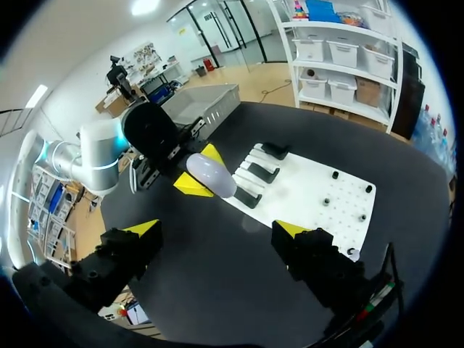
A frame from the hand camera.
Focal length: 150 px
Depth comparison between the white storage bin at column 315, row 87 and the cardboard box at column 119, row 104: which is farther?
The cardboard box
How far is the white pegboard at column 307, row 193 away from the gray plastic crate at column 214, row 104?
34.3 centimetres
